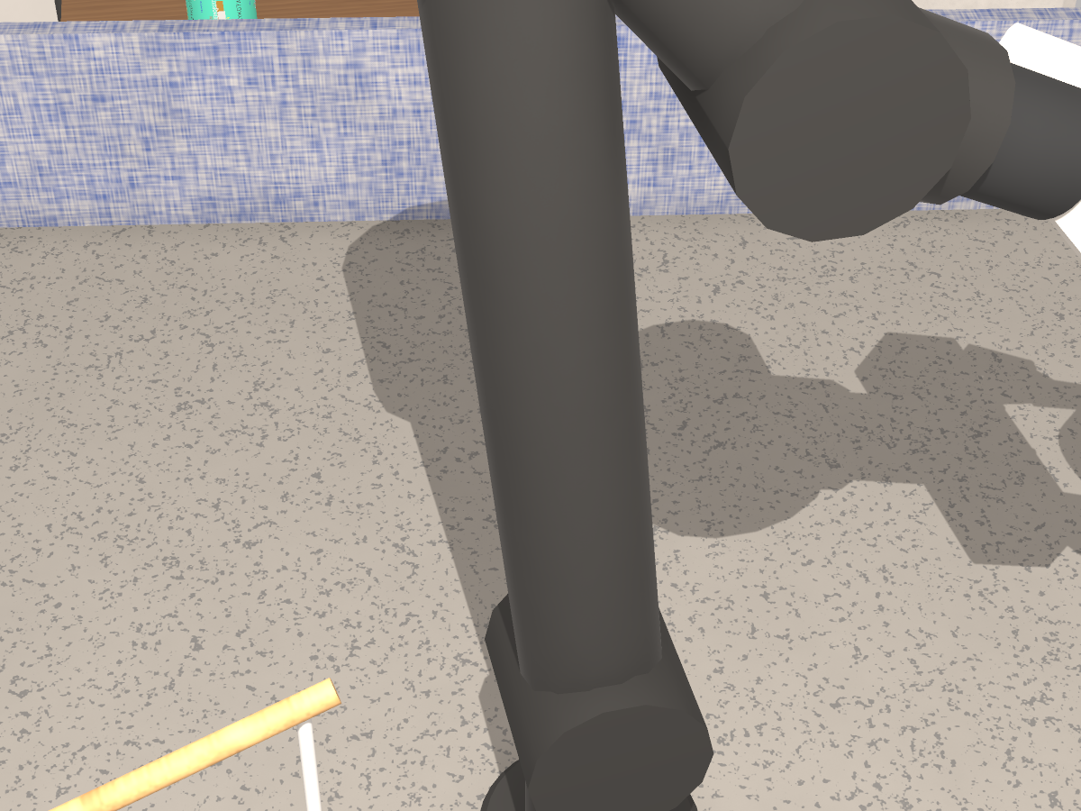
1. Taking 20 in as the threshold, is pixel (657, 684) beyond it from the camera?
(A) Yes
(B) No
A
2. How much distance lies between pixel (625, 282) and pixel (657, 684), point to point?
(A) 18 in
(B) 8 in
B
3. Estimate the true distance between pixel (490, 606) and pixel (131, 402).
(A) 13 in
(B) 8 in
A
